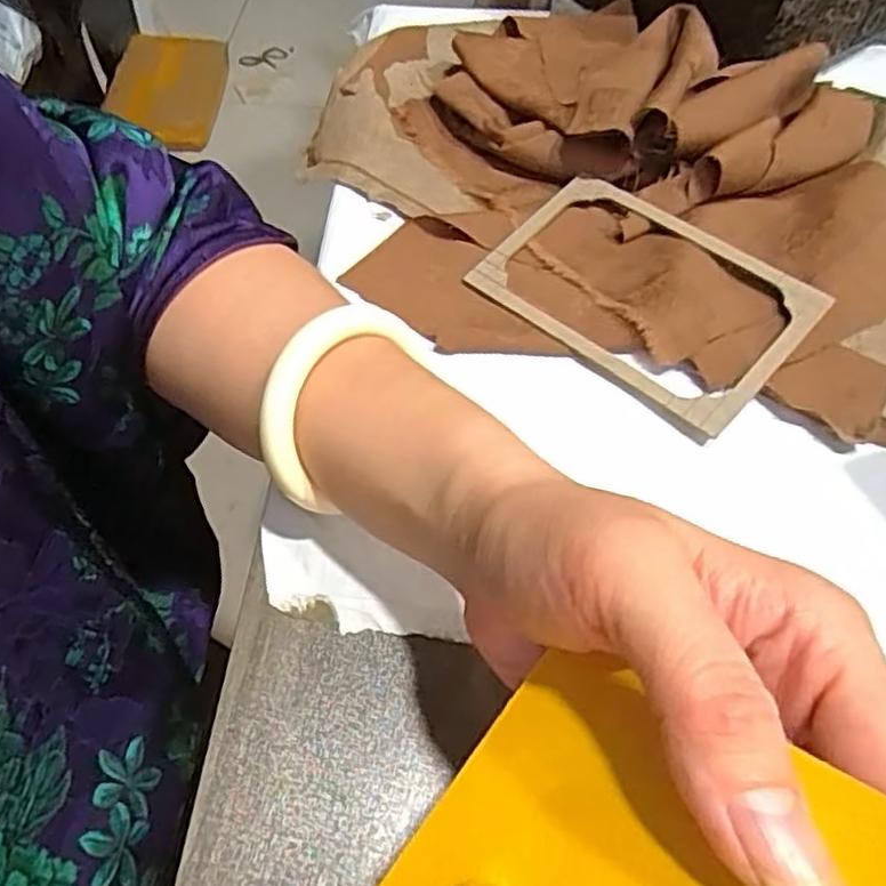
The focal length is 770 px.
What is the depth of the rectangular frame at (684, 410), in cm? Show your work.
Endpoints: (530, 214), (774, 375)
Real size: about 14.2 cm
Size in the image = sqrt((774 - 530)^2 + (375 - 214)^2) = 292 px
Distance from the camera = focal length * real size / size in the image = 770 * 14.2 / 292 = 37.4 cm
